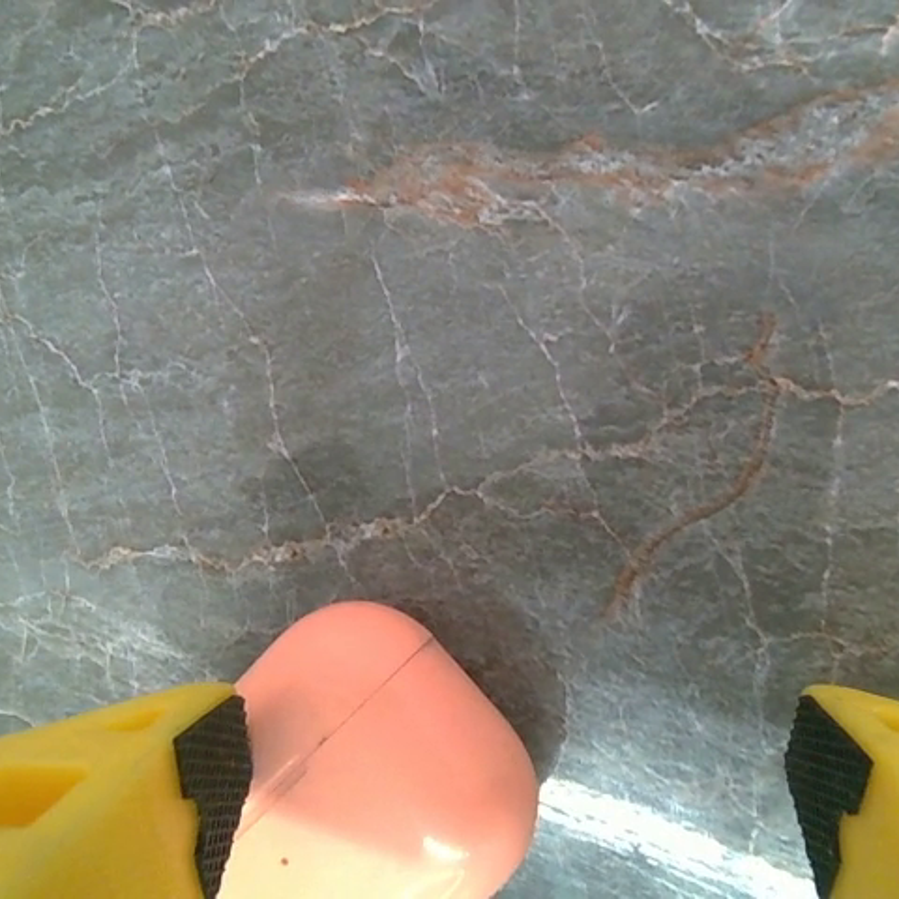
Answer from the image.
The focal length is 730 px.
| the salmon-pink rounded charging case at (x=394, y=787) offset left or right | Left 1.6 cm |
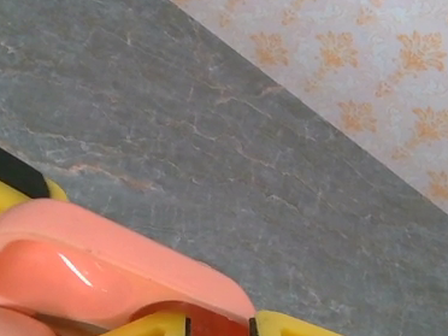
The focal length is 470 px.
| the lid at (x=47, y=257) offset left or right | Left 3.2 cm |
